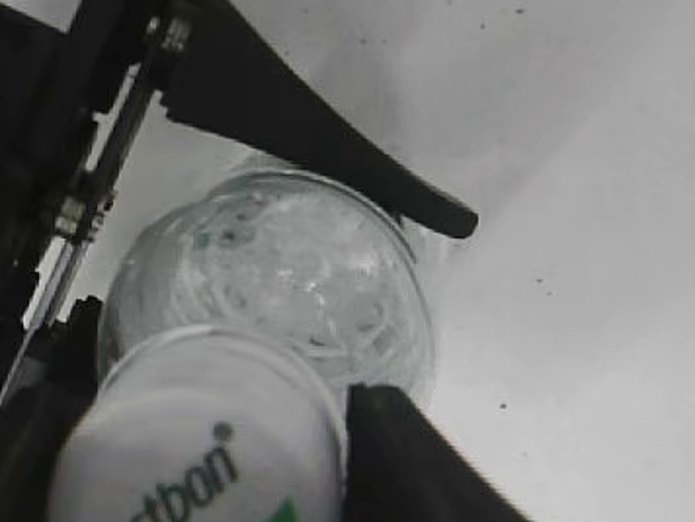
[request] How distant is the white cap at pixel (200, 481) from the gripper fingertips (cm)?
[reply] 3.3 cm
